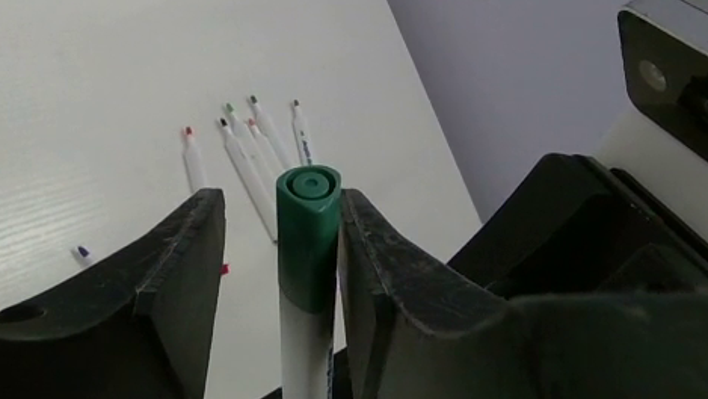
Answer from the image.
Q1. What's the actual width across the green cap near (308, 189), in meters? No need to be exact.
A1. About 0.01 meters, judging by the image.

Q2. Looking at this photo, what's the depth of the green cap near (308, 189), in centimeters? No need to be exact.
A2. It's 11 centimeters away.

